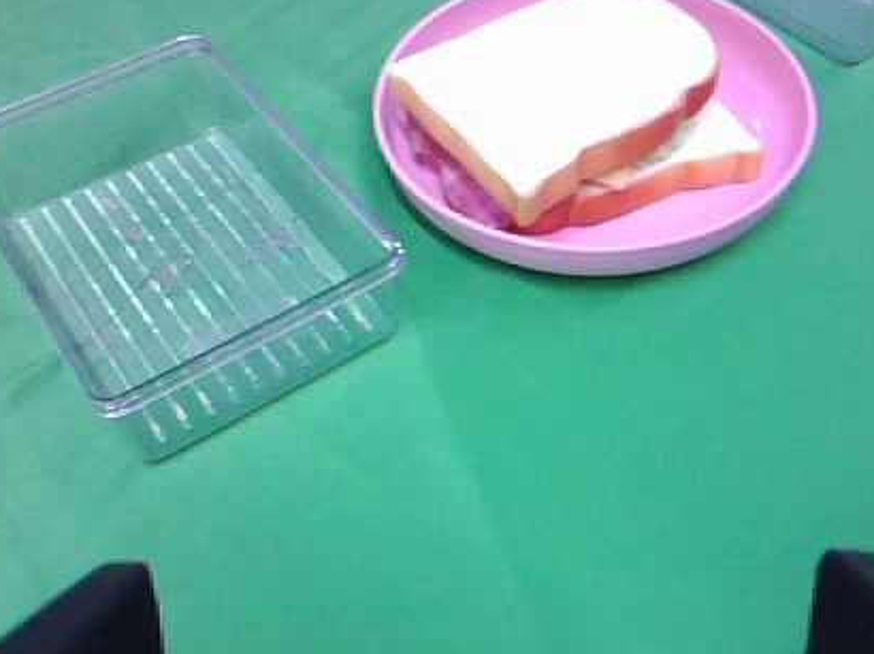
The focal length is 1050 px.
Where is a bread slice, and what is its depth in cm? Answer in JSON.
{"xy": [572, 86], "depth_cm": 49.9}
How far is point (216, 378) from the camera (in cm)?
41.3
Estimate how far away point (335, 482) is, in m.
0.417
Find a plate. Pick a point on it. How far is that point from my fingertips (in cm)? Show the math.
Where the fingertips would meet: pixel (478, 630), depth ≈ 12.1 cm
Plate: pixel (766, 90), depth ≈ 52.9 cm
Ahead = object depth - fingertip depth = 52.9 - 12.1 = 40.8 cm
Right of the fingertips ≈ 14.4 cm
Down from the fingertips ≈ -16.4 cm
Distance = √(ahead² + right² + down²) = √(40.8² + 14.4² + (-16.4)²) = 46.3 cm
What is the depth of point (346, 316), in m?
0.434
